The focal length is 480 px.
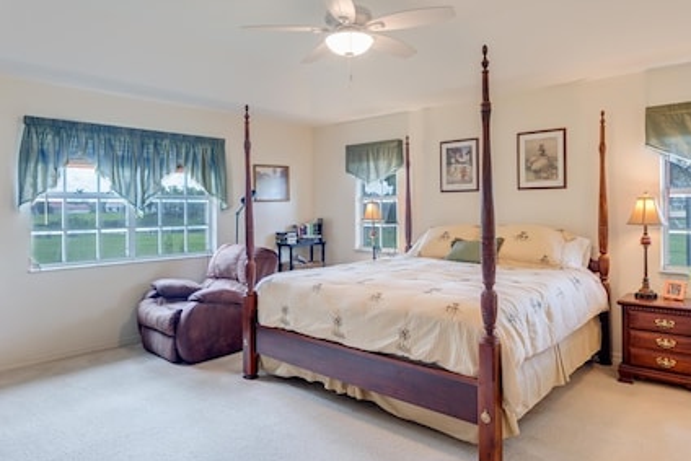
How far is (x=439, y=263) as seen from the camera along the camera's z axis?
4303 mm

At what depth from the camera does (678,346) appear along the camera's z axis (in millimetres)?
3461

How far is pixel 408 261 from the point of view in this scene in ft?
14.7

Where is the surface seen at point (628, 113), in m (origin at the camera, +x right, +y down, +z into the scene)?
(2.33, -0.98, 3.98)

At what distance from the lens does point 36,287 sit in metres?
4.09

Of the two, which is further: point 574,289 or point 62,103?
point 62,103

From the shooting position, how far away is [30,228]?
4.06 metres

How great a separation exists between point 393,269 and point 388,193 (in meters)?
1.96

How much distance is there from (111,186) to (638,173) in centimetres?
459

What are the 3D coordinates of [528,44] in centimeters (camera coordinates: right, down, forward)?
(140, -142, 364)

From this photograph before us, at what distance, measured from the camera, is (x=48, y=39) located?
130 inches

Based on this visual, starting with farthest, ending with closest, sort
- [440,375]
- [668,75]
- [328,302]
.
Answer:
[668,75]
[328,302]
[440,375]

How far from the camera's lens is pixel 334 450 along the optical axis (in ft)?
8.71

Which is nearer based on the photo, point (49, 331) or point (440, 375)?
point (440, 375)

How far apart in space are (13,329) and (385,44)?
368cm

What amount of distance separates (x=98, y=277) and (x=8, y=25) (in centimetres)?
226

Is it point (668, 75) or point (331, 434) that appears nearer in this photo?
point (331, 434)

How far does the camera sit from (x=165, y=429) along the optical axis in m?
2.89

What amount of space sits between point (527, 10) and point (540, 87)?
1336 millimetres

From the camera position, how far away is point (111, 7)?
3084 mm

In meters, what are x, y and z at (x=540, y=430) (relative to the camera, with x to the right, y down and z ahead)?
(1.12, 1.15, 2.89)

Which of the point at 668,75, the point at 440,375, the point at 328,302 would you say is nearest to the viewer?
the point at 440,375

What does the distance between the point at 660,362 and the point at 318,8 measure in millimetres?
3424
